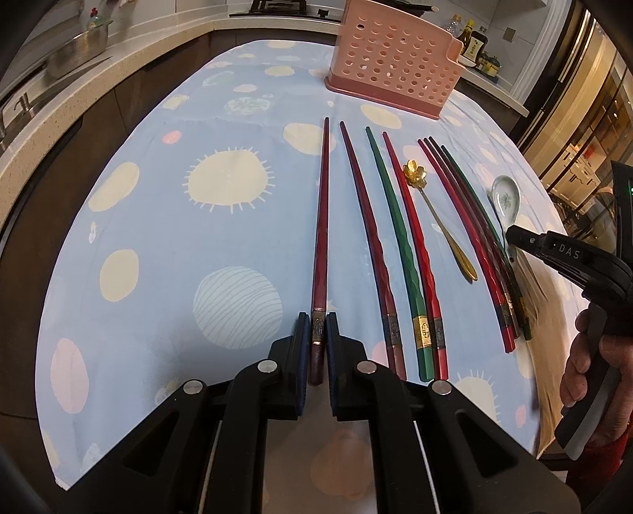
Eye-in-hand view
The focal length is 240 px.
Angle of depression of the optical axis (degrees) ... 60°
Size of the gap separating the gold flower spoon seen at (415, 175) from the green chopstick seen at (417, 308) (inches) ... 1.1 inches
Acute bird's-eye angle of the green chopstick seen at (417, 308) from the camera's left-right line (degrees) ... 83°
